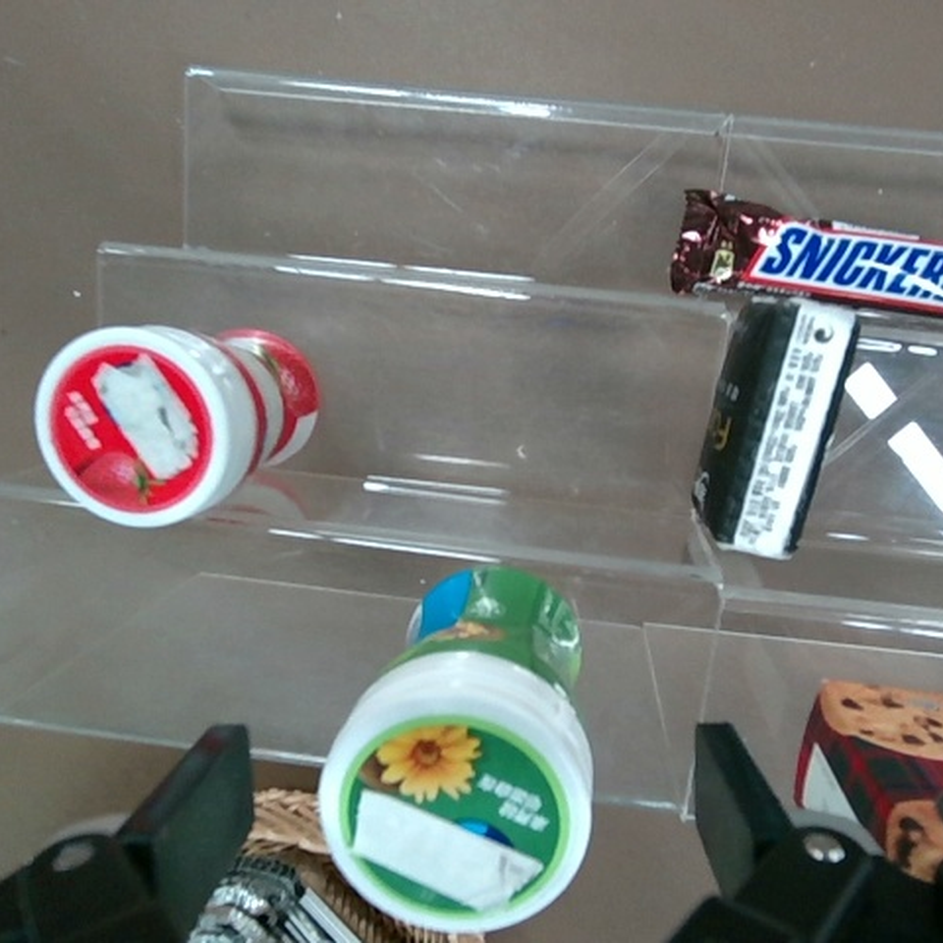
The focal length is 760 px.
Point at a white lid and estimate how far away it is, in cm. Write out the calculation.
Location: (456, 790)
Endpoints: (340, 732), (582, 853)
Span in pixels = sqrt((582 - 340)^2 + (853 - 732)^2) = 271 px
Physical span: about 5.3 cm
Distance from the camera = focal length * physical span / span in pixels = 760 * 5.3 / 271 = 14.9 cm
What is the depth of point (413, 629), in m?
0.217
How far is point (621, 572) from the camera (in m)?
0.236
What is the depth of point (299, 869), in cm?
38.1
